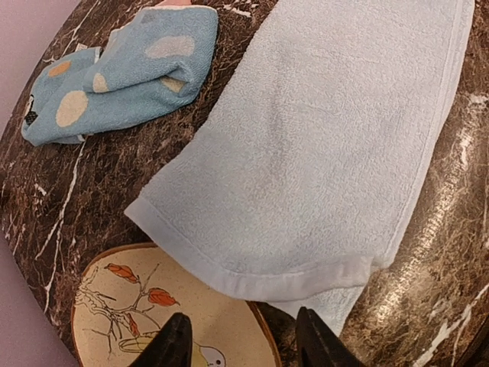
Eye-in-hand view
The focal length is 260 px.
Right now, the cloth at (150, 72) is 19.5 cm from the gripper tips.
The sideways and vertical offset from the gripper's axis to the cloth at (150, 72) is 7.6 cm left and 9.2 cm up.
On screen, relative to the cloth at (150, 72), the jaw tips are lower.
